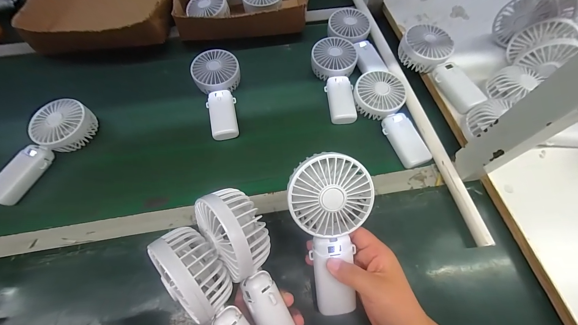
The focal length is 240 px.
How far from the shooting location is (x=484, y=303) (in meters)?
0.311

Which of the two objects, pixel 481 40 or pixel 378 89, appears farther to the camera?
pixel 481 40

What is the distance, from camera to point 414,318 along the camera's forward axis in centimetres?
22.9

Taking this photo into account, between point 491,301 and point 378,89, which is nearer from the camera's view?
point 491,301

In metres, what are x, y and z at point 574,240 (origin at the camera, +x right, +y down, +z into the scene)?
(0.373, 0.101, 0.318)

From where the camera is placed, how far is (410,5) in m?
0.542

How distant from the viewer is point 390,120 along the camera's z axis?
0.409m

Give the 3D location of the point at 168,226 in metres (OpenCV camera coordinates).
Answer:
(-0.174, 0.092, 0.350)

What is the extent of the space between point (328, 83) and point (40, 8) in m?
0.649

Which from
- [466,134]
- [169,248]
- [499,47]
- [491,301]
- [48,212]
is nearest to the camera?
[169,248]

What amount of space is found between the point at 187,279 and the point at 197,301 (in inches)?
0.84

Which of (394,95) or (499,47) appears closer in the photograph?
(394,95)

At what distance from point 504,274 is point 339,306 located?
0.231 metres

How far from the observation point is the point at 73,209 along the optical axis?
447 millimetres

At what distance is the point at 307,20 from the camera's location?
1.762 ft

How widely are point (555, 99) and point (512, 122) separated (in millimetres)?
46

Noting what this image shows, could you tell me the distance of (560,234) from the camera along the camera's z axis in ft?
1.053

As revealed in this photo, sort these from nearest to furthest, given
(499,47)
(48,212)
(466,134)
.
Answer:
(466,134) → (48,212) → (499,47)

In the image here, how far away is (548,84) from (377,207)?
0.730 feet

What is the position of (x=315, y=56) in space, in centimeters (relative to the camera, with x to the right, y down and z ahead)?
(5.0, -20.4, 46.5)

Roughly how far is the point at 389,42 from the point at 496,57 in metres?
0.200

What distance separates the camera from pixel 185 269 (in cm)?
20.0

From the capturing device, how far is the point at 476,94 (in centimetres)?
39.5
